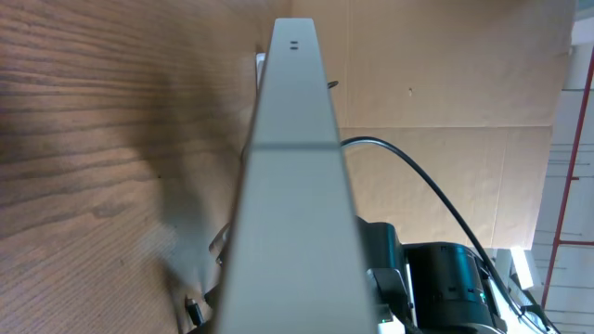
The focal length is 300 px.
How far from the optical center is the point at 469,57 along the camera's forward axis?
87.8cm

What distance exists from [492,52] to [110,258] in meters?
1.03

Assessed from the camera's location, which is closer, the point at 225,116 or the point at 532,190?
the point at 225,116

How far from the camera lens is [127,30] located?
0.740 feet

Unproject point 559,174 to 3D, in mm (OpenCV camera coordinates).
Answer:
(2399, 69, 2763)

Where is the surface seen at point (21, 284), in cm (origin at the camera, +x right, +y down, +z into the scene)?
(-14.1, 5.9, 15.1)

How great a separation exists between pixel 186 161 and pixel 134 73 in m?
0.10

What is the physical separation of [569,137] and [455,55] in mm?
2660

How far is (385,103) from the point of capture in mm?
947

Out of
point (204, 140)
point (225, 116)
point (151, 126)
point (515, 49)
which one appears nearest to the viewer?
point (151, 126)

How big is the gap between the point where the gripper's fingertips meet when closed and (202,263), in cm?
29.4

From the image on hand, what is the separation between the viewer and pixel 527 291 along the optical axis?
301.8 cm

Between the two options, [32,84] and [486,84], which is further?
[486,84]

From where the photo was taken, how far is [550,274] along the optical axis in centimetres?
299.1

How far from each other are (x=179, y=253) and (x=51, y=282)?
13.8 cm

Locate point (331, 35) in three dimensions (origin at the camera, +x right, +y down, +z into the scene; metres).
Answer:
(0.098, -0.408, 0.931)

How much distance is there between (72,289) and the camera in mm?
181

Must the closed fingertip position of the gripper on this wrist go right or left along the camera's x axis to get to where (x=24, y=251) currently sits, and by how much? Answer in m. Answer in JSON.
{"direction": "left", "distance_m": 0.140}

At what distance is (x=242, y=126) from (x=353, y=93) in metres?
0.55

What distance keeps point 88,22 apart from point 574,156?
11.931ft

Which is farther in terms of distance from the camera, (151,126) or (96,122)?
(151,126)

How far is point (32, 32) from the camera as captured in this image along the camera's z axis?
0.512 ft

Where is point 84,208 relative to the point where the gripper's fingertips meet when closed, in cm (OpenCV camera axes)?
(-13.5, -0.8, 9.3)

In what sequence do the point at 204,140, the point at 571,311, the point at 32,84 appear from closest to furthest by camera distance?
the point at 32,84, the point at 204,140, the point at 571,311

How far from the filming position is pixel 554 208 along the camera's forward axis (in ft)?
9.31

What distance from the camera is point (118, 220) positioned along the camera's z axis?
21.7 centimetres

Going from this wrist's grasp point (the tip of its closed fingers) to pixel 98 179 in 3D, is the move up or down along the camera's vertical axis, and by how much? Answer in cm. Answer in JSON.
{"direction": "up", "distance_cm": 2.6}
